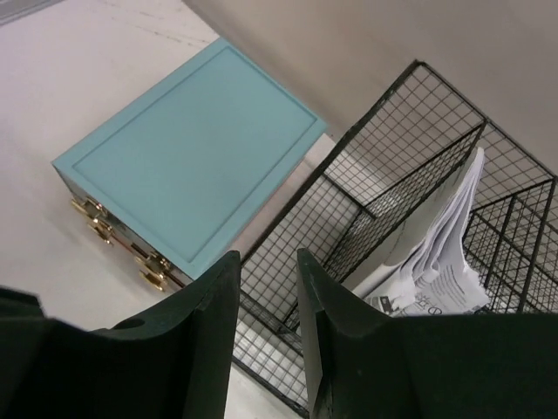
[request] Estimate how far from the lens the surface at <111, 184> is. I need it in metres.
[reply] About 0.303 m.
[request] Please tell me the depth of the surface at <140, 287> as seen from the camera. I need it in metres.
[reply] Its depth is about 0.416 m.
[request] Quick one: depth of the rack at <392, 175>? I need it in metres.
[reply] Close to 0.557 m.
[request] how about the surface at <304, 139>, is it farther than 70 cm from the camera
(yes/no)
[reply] No
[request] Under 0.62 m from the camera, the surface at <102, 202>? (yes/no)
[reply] Yes
